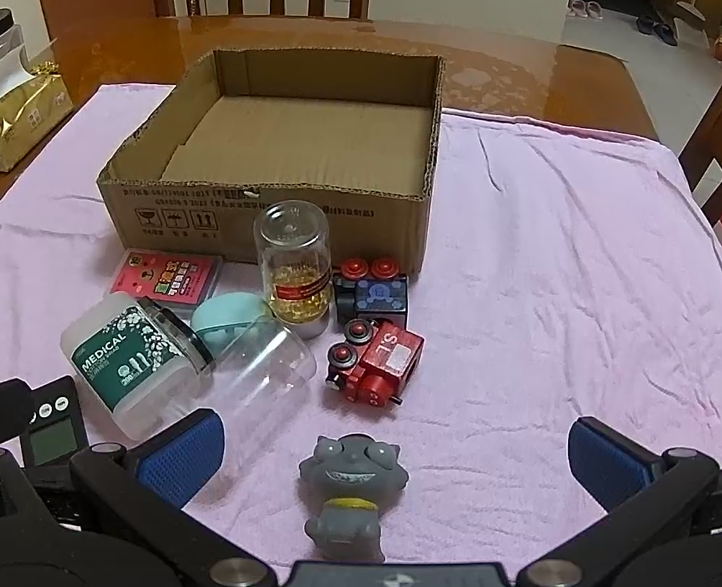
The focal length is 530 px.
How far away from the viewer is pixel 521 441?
0.313 meters

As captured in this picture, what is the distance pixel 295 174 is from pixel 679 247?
347 mm

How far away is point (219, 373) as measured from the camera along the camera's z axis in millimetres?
329

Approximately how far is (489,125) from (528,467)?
37.1 cm

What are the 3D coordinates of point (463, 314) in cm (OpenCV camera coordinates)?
(7.3, 1.5, 37.7)

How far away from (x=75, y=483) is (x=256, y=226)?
0.241m

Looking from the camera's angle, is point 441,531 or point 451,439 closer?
point 441,531

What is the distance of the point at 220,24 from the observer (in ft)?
2.432

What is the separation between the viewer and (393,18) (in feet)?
6.887

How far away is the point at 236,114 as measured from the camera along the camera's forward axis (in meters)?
0.531

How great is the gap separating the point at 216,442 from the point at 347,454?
0.519ft

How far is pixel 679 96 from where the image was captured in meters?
2.181

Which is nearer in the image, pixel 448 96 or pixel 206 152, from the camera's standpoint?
pixel 206 152

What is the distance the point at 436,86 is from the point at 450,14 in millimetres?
1868

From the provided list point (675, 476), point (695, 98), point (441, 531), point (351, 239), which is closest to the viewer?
point (675, 476)

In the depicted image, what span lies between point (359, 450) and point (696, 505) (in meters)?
0.222

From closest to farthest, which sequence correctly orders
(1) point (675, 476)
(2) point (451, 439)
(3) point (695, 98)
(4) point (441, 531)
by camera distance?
(1) point (675, 476) → (4) point (441, 531) → (2) point (451, 439) → (3) point (695, 98)

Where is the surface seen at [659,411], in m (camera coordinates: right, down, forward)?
(0.201, 0.081, 0.317)

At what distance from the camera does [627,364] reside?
1.120 ft

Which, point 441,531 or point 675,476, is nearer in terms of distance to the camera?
point 675,476

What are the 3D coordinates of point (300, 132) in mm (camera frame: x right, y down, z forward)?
(-60, -158, 508)

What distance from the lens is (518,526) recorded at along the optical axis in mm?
278

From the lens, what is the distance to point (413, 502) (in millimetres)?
291
